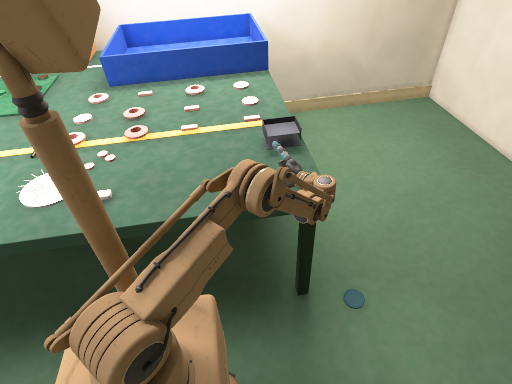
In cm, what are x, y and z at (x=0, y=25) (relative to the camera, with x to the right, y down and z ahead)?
(-28.2, -18.4, 36.0)

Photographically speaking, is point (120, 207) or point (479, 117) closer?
point (120, 207)

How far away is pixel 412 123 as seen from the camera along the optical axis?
295.9cm

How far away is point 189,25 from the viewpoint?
98.06 inches

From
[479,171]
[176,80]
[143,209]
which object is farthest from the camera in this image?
[479,171]

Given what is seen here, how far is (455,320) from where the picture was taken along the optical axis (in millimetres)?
1575

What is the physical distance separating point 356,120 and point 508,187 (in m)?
1.296

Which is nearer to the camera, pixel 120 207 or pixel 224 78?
pixel 120 207

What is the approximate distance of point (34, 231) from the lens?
1110 mm

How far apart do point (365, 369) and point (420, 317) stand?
40.0 centimetres

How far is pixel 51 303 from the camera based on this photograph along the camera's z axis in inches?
68.66

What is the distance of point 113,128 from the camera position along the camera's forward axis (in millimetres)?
1618

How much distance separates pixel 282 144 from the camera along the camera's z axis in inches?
56.46

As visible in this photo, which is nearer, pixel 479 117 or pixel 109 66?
pixel 109 66

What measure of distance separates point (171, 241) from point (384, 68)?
251.6cm

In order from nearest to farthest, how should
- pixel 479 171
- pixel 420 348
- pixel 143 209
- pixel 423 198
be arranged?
pixel 143 209 < pixel 420 348 < pixel 423 198 < pixel 479 171

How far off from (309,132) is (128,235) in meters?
2.125

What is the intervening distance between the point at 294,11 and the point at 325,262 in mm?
2024

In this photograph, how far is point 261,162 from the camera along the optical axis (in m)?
1.348

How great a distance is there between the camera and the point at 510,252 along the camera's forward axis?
185.7cm

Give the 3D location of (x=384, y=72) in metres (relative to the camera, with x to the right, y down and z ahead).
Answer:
(1.227, -1.141, 3.110)

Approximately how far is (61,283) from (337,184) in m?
1.861

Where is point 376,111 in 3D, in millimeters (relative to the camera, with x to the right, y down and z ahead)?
(1167, -780, 3155)
